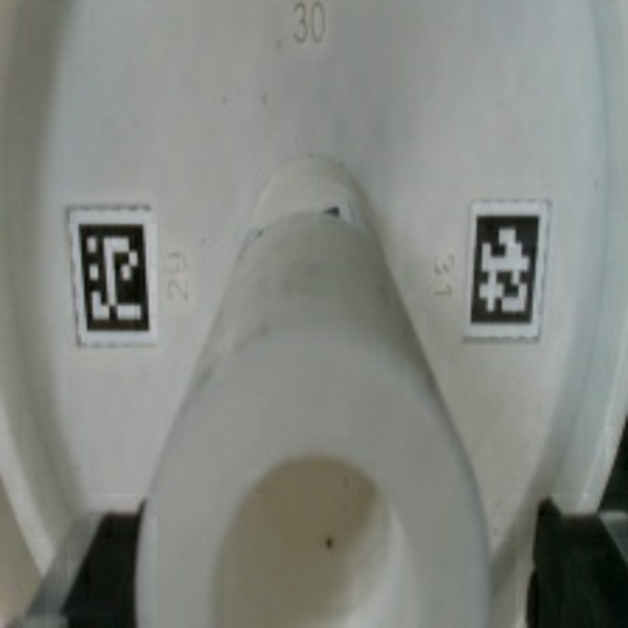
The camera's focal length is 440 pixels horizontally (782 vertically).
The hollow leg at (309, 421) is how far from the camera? 5.0 cm
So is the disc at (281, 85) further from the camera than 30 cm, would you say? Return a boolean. false
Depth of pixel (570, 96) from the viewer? 13.6 cm
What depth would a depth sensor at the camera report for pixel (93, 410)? 15.0 cm
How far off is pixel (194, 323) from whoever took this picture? 14.6 cm
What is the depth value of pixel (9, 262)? 13.8 cm
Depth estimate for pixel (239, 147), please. 13.7 cm
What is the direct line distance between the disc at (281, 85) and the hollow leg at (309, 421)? 9.6 cm
